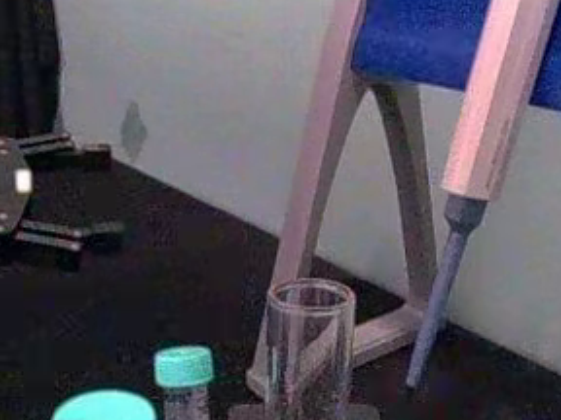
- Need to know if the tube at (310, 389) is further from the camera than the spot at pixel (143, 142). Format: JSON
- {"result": false}
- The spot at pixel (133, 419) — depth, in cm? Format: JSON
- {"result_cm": 25.6}
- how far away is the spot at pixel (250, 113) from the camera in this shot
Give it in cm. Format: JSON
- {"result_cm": 73.2}
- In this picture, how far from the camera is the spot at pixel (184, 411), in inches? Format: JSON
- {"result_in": 11.4}
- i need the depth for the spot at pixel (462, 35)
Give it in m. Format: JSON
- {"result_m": 0.379}
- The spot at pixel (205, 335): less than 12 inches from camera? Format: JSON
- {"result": false}
